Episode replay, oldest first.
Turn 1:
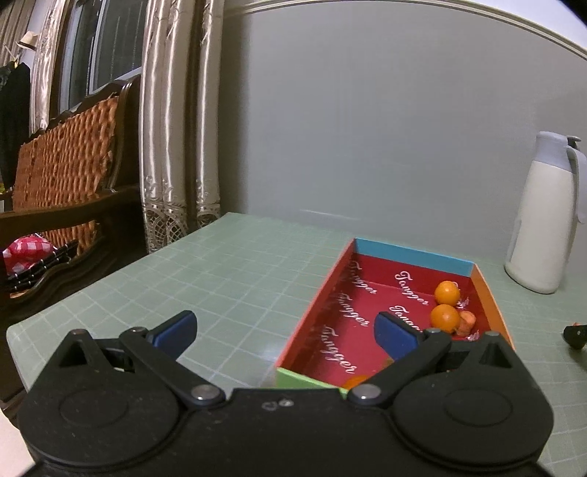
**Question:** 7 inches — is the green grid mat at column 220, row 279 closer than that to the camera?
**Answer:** No.

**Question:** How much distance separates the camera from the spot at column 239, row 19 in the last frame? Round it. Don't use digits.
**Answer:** Twenty inches.

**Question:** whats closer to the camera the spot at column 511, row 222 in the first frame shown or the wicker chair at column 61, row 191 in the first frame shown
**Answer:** The spot at column 511, row 222 in the first frame shown.

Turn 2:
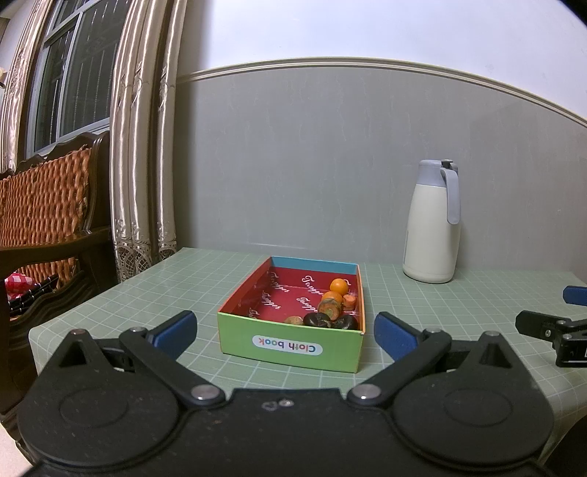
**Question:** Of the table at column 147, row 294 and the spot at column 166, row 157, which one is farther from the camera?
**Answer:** The spot at column 166, row 157.

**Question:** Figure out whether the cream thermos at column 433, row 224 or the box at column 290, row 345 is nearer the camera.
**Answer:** The box.

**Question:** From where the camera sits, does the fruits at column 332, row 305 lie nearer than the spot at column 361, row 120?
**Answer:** Yes.

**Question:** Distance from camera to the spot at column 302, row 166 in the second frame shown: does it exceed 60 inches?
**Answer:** No.

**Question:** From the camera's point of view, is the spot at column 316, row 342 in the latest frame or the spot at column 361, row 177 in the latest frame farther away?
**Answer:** The spot at column 361, row 177 in the latest frame.

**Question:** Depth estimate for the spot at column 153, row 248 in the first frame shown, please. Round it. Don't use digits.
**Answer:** Twenty-four inches.

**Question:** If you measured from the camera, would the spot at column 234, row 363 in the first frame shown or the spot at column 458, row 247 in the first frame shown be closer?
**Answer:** The spot at column 234, row 363 in the first frame shown.

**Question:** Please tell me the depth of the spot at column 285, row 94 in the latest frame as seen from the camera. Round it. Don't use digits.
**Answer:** Twenty-six inches.

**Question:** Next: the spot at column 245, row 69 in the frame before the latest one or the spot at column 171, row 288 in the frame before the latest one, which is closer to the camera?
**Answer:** The spot at column 171, row 288 in the frame before the latest one.

